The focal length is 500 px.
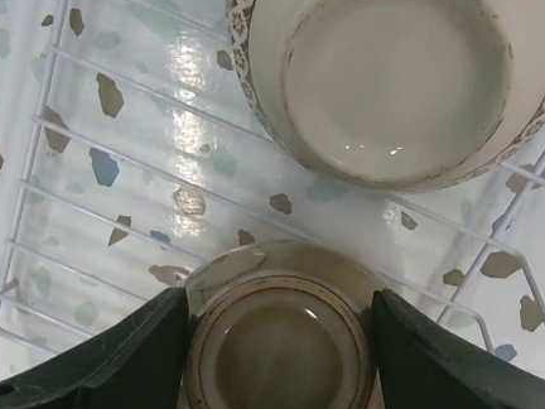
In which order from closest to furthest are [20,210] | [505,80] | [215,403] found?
[505,80] < [215,403] < [20,210]

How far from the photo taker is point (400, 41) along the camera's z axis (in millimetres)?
107

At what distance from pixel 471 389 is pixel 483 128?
0.206 feet

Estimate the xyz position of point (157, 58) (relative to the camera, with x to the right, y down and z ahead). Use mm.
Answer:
(-48, -61, 214)

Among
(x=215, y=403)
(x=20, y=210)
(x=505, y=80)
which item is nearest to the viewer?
(x=505, y=80)

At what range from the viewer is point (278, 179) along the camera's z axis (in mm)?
223

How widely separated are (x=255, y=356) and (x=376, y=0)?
0.298ft

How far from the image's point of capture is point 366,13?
109 millimetres

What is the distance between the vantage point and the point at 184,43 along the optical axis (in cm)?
21.1

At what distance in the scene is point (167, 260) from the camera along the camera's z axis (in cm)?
24.0

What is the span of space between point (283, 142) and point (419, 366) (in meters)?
0.070

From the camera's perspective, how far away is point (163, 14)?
20.9cm

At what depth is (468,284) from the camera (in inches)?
8.90

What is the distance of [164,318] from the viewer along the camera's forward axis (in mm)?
117

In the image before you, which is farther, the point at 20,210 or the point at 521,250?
the point at 20,210

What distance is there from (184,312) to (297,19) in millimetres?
80

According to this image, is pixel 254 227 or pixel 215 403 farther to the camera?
pixel 254 227

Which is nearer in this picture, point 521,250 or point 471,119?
point 471,119

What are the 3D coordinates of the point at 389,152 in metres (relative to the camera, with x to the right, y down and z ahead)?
(0.028, -0.013, 0.121)

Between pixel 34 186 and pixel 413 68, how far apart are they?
0.191m

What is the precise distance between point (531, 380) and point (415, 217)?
14.5 cm

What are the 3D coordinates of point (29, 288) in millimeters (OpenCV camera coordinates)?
(-124, 43, 253)

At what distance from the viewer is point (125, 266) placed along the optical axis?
0.243m
